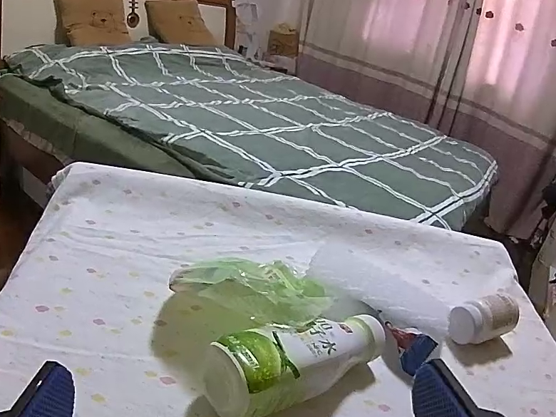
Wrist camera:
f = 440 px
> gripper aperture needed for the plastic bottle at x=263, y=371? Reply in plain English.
A gripper closing on the plastic bottle at x=263, y=371 needs an opening of about 5.3 centimetres.
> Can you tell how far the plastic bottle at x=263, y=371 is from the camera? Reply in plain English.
From the lens, the plastic bottle at x=263, y=371 is about 26.3 centimetres away.
